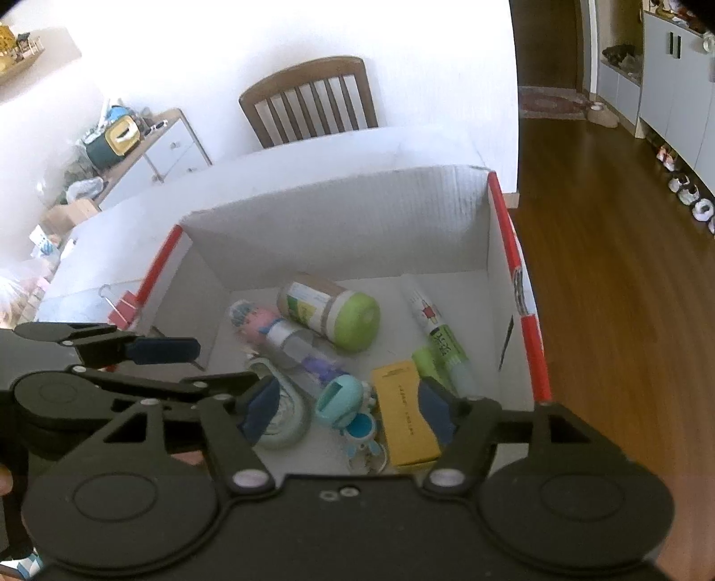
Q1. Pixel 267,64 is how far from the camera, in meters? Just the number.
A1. 0.912

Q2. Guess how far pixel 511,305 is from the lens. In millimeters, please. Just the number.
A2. 165

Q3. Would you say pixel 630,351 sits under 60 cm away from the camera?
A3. no

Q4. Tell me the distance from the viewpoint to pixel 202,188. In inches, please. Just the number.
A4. 21.5

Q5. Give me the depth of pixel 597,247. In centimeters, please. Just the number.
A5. 108.2

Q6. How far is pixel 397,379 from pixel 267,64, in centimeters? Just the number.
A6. 118.1

